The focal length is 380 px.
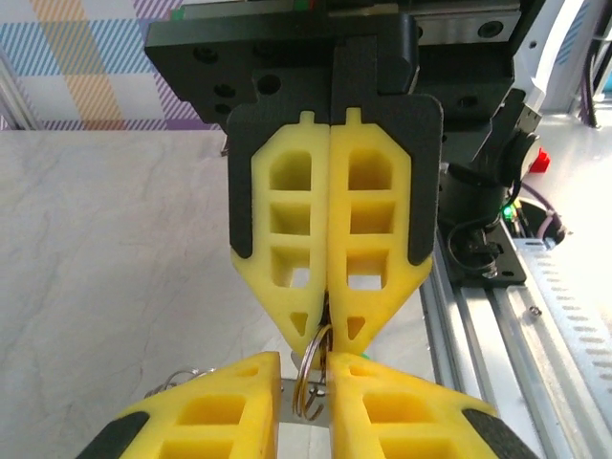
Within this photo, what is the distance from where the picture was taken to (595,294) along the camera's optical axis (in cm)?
34.5

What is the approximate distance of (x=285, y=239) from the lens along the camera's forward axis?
0.306ft

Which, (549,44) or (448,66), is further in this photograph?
(549,44)

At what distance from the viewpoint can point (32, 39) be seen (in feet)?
2.151

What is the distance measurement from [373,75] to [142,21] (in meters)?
0.677

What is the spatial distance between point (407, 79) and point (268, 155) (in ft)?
0.123

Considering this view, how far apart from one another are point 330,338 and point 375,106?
0.190 feet

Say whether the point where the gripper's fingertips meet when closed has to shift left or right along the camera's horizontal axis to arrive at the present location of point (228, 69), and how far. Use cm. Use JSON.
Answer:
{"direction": "left", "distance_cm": 2.1}

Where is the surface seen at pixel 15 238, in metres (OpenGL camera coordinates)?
(-0.341, -0.009, -0.444)

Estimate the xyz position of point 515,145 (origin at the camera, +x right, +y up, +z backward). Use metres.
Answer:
(0.186, 0.073, -0.321)

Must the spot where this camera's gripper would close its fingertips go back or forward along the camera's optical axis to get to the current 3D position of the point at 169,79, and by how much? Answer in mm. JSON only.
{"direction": "forward", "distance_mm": 18}

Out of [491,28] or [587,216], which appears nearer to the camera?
[491,28]

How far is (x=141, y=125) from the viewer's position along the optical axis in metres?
0.743

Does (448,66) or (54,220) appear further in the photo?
(54,220)

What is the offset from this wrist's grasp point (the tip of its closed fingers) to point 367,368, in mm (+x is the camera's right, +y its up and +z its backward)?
(14, 6, 12)

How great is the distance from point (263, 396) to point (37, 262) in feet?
1.458

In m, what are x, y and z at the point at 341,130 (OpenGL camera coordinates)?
(0.010, 0.024, -0.089)

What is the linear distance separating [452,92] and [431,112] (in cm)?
3.6

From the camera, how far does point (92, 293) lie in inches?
14.73

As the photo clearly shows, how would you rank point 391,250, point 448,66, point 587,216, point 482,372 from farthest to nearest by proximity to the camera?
1. point 587,216
2. point 482,372
3. point 448,66
4. point 391,250

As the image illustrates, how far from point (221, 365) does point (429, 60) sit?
0.897ft

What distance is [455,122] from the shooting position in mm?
129

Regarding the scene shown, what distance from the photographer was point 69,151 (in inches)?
24.15

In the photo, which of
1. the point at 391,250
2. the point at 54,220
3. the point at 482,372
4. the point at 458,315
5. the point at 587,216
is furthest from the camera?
the point at 54,220

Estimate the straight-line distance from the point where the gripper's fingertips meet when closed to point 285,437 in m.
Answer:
0.202

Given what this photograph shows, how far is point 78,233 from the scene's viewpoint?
447mm

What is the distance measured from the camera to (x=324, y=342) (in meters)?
0.096
